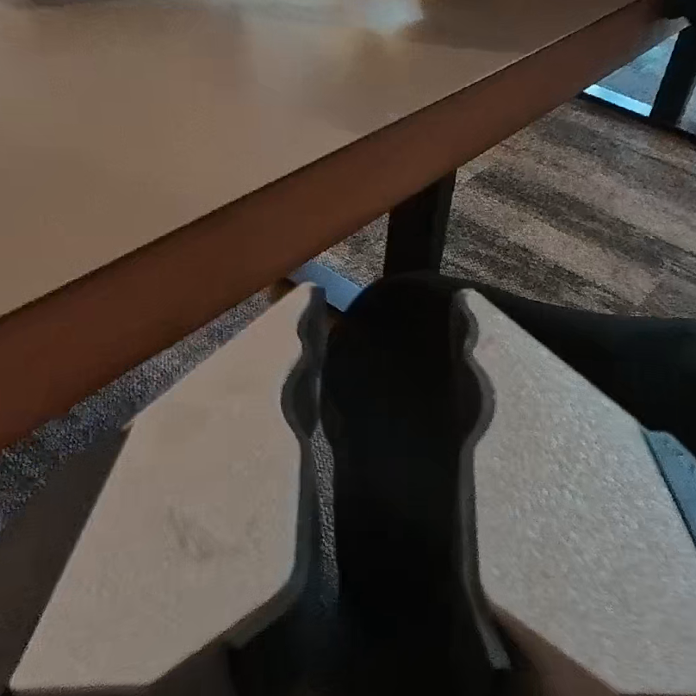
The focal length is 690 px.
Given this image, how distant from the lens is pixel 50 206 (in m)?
0.165

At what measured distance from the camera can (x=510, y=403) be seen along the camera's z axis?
98mm

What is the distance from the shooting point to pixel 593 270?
4.640ft

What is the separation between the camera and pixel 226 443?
93 mm

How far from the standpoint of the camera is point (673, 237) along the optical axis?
59.57 inches

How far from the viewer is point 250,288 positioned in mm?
190

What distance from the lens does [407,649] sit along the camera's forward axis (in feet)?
0.733
